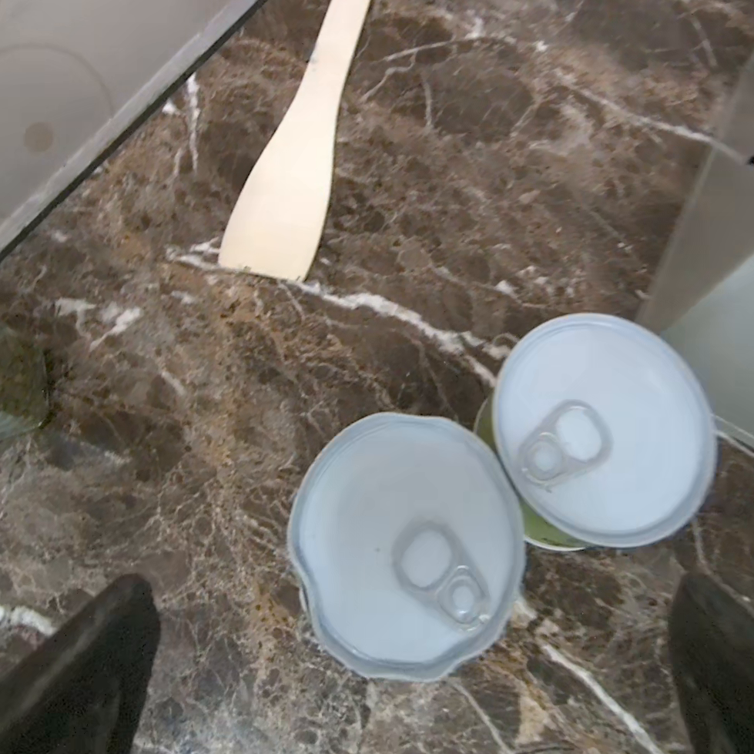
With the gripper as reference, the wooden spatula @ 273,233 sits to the left.
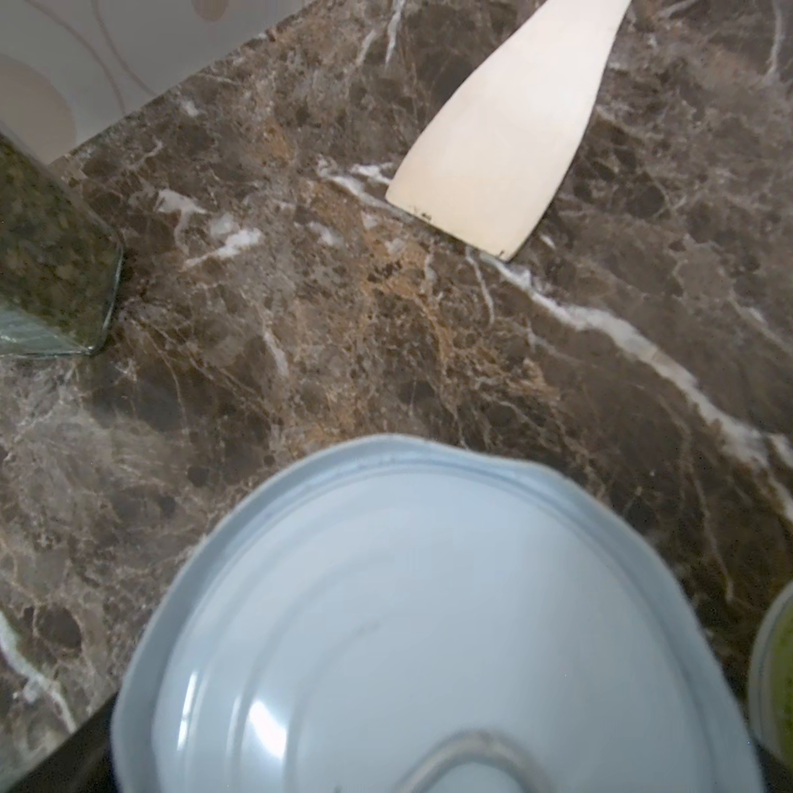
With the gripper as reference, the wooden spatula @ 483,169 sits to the right.
